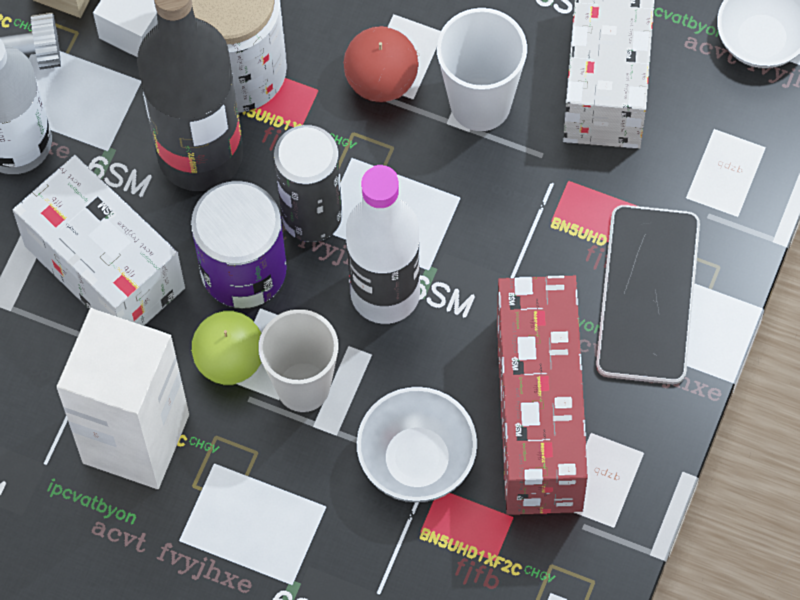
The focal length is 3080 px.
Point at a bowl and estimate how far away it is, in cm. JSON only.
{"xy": [761, 30], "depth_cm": 273.8}
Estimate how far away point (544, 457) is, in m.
2.501
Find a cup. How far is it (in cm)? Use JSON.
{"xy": [481, 66], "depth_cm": 270.9}
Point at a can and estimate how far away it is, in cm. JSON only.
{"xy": [308, 183], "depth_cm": 255.3}
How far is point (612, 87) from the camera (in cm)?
263.5
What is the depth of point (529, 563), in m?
2.564
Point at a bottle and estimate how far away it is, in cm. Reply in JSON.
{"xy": [383, 250], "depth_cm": 250.6}
